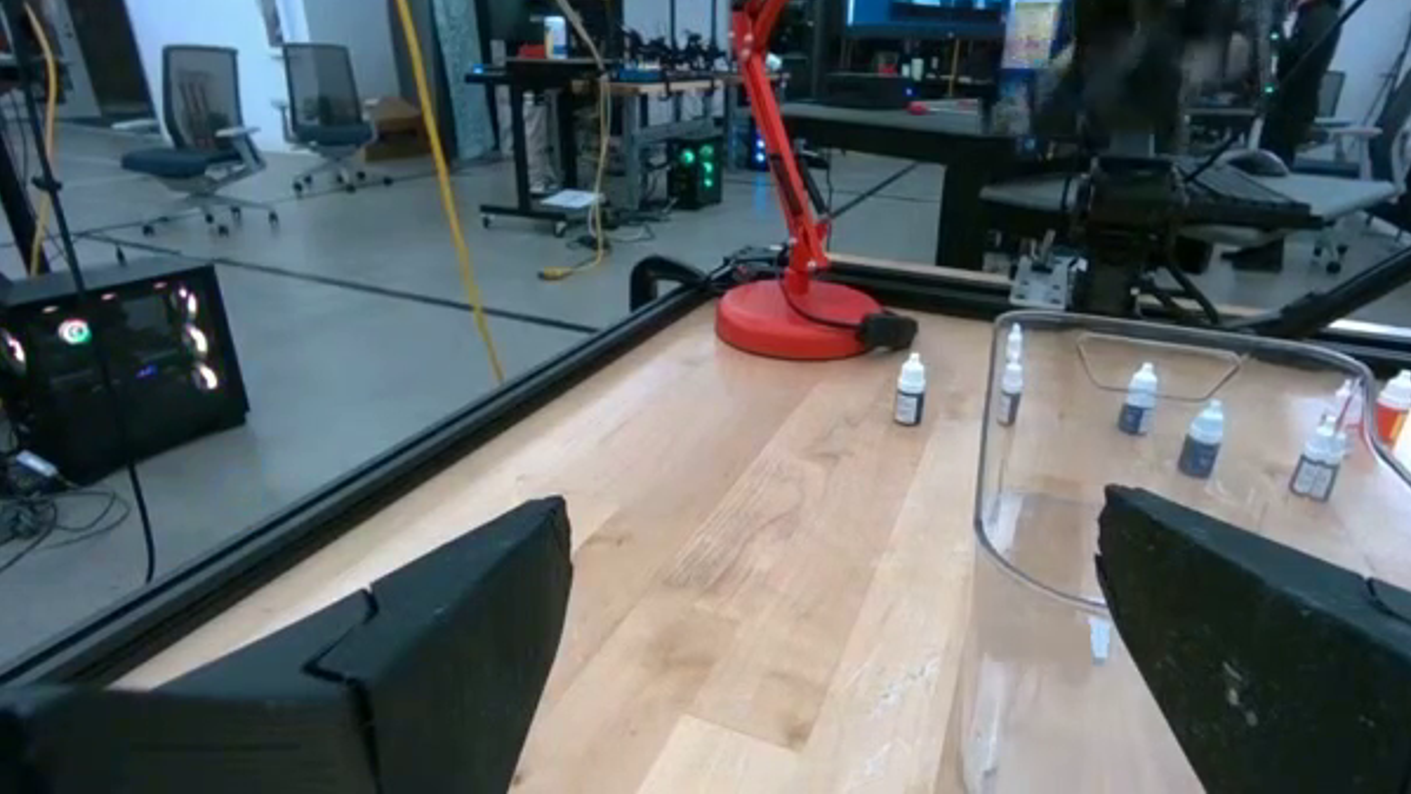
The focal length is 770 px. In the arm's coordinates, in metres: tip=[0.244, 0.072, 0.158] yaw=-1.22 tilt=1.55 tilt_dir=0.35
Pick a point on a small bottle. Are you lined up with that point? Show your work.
Small bottle: pixel (910, 378)
Going straight down, the gripper lands: below the image
Offset right in the image ≈ 0.100 m
Offset up in the image ≈ 0.392 m
Image right, in the arm's axes = (cos(yaw), sin(yaw)) = (cos(-1.22), sin(-1.22)) = (0.344, -0.939)
Image up, in the arm's axes = (-sin(yaw), cos(yaw)) = (0.939, 0.344)
Move = offset right × image right + offset up × image up = 0.100 × (0.344, -0.939) + 0.392 × (0.939, 0.344) = (0.402, 0.041) m
New position = tip + move = (0.244, 0.072) + (0.402, 0.041) = (0.646, 0.113) m
Length of the move = √(0.402² + 0.041²) = 0.404 m
Lined up (within 0.02 m)? 0.404 ≥ 0.02, so no
